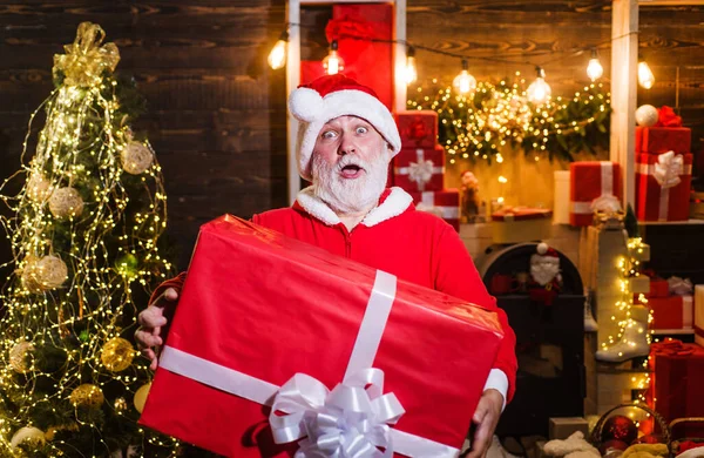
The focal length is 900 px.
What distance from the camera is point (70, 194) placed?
338 cm

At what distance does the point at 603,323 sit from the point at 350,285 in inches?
116

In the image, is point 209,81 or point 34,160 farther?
point 209,81

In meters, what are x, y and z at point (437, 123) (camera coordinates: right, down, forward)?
(0.41, -0.50, 4.29)

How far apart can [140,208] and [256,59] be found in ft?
4.08

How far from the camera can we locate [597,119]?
4.49 meters

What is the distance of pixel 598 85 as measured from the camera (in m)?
4.55

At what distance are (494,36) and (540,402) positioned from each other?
182 centimetres

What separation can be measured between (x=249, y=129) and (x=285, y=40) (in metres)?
0.60

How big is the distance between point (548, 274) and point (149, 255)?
1794 mm

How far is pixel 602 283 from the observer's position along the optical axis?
14.1 ft

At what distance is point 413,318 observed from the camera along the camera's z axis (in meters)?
1.65

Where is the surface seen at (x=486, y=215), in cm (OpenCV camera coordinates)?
(67, -7, 449)

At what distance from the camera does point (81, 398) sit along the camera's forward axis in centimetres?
339

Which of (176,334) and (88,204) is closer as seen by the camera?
(176,334)

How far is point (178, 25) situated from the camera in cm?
453

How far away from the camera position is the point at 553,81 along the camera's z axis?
179 inches

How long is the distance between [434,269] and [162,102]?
2.76 m

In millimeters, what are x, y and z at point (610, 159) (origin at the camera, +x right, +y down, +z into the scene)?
(1313, -354, 4559)

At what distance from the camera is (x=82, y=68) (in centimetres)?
343

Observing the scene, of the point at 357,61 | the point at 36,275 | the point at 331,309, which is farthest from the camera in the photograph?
the point at 357,61

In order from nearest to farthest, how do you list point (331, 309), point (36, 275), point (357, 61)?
point (331, 309), point (36, 275), point (357, 61)
